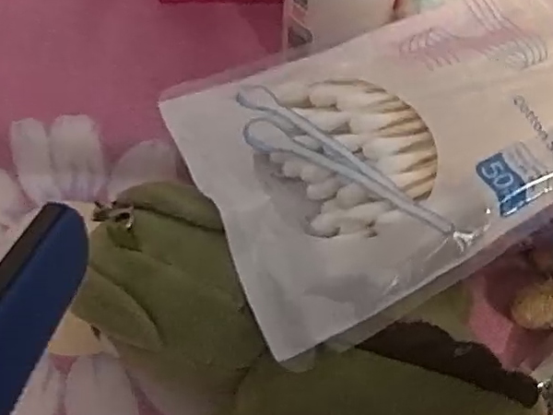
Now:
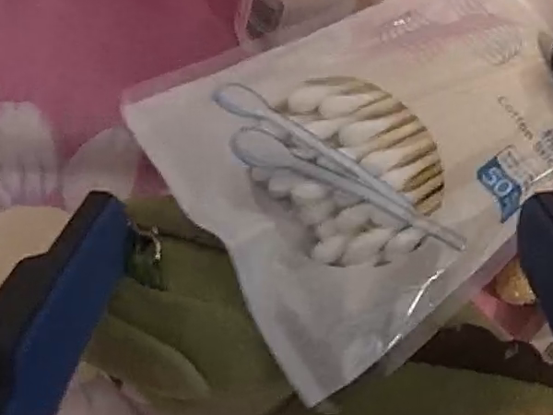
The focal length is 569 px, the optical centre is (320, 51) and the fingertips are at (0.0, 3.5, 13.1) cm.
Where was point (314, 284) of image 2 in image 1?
[298, 252]
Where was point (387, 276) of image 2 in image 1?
[368, 249]
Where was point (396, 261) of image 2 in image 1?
[382, 237]
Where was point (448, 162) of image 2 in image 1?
[445, 155]
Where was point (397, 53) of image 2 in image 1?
[411, 61]
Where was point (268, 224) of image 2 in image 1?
[266, 199]
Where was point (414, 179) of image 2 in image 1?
[409, 167]
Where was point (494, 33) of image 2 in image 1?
[517, 45]
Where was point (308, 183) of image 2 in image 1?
[308, 166]
